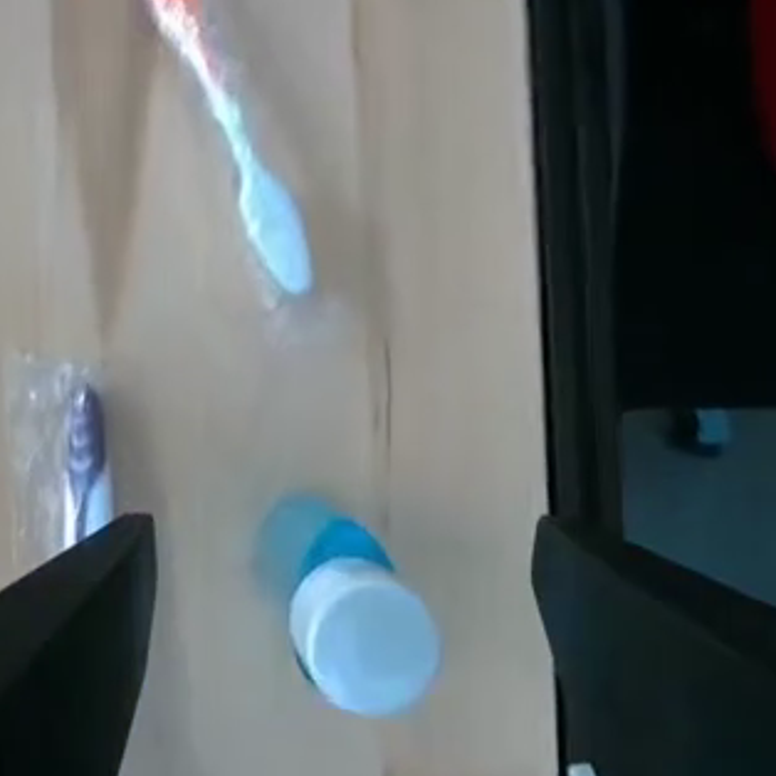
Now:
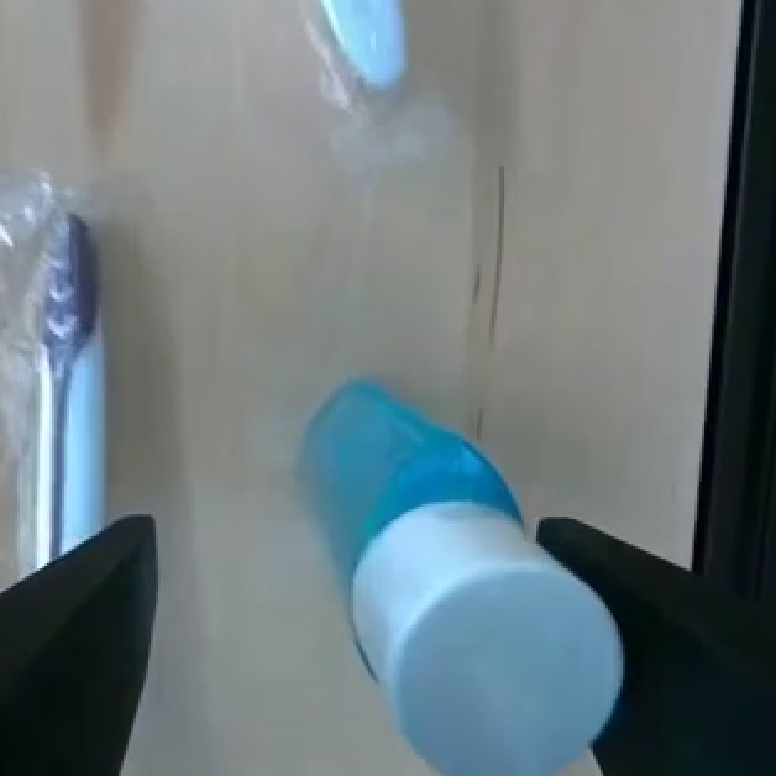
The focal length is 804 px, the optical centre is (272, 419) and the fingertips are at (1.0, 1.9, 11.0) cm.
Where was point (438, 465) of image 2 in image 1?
[342, 538]
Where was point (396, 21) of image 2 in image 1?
[304, 255]
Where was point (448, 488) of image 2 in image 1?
[348, 550]
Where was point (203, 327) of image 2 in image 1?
[182, 461]
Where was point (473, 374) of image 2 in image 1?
[378, 484]
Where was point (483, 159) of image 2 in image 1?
[372, 334]
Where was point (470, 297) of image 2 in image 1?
[372, 428]
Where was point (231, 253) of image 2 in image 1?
[199, 407]
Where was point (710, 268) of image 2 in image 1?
[537, 393]
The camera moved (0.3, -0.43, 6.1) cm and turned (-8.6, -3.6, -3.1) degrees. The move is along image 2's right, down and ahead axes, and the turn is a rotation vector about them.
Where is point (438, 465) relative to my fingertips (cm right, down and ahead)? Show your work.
Match in image 1: (342, 538)
Lens distortion: small
Without the rotation = (342, 538) rotated by (8.6, 3.6, 3.1) degrees = (389, 422)
Disparity in x = 389 - 438 = -49 px
Pixels from centre = 389 - 272 = 117 px
Depth = (focal length * move right - pixels from centre * move ahead) / disparity = (804 * 0.3 - 117 * 6.1) / (-49) = (241.2 - 713.7) / (-49) = -472.5 / (-49) = 9.6 cm
Right of the camera = (x - centre x) * depth / focal length = (438 - 272) * 9.6 / 804 = 2.0 cm
Down from the camera = (y - centre y) * depth / focal length = (465 - 419) * 9.6 / 804 = 0.5 cm
Offset = (right, down, depth) - fingertips = (2.0, 0.5, 9.6) - (1.0, 1.9, 11.0) = (1.0, -1.4, -1.4) cm
If I closed now, would that point be between the fingertips? maybe
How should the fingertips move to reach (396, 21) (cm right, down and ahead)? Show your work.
Match in image 1: (304, 255)
Lens distortion: small
Without the rotation = (304, 255) rotated by (8.6, 3.6, 3.1) degrees = (370, 127)
Disparity in y = 127 - 21 = 106 px
Pixels from centre = 127 - 419 = -292 px
Depth = (focal length * move down - pixels from centre * move ahead) / disparity = (804 * (-0.43) - (-292) * 6.1) / 106 = (-345.72 - (-1781.2)) / 106 = 1435.48 / 106 = 13.5 cm
Right of the camera = (x - centre x) * depth / focal length = (396 - 272) * 13.5 / 804 = 2.1 cm
Down from the camera = (y - centre y) * depth / focal length = (21 - 419) * 13.5 / 804 = -6.7 cm
Offset = (right, down, depth) - fingertips = (2.1, -6.7, 13.5) - (1.0, 1.9, 11.0) = (1.1, -8.6, 2.5) cm
If I closed now, would that point be between the fingertips? no
